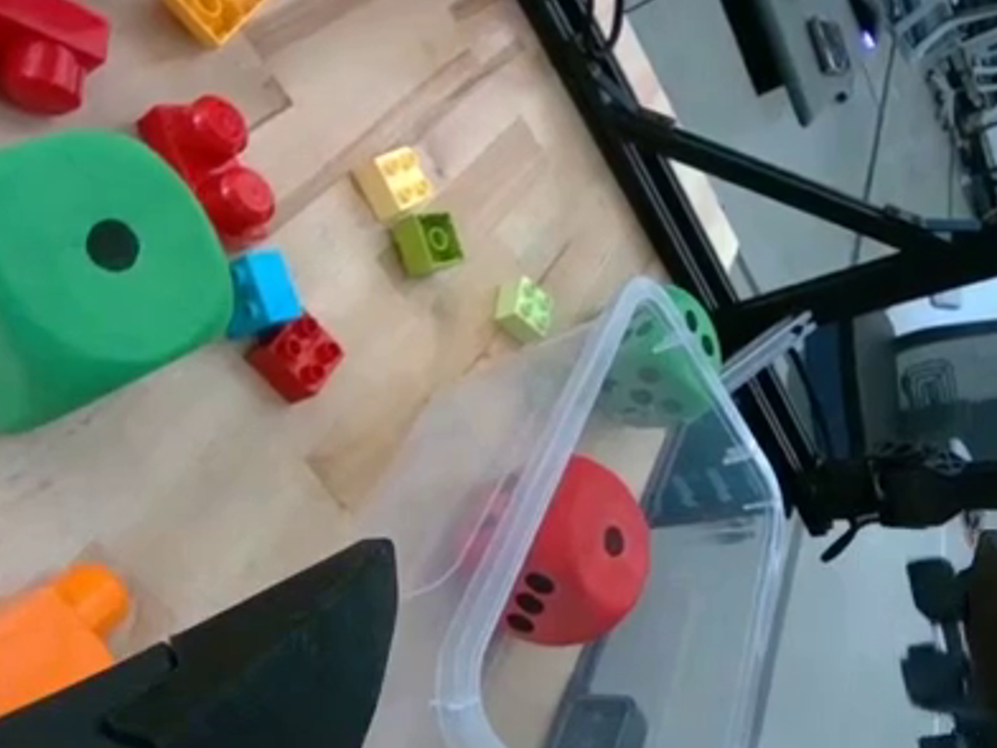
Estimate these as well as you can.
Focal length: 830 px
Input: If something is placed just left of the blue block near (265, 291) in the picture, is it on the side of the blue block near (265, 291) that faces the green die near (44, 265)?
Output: Yes.
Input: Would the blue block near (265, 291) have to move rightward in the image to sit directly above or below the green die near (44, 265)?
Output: No.
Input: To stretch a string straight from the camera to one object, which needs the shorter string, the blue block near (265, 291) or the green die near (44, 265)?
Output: The green die.
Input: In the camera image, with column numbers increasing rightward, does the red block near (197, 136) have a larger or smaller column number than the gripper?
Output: Smaller.
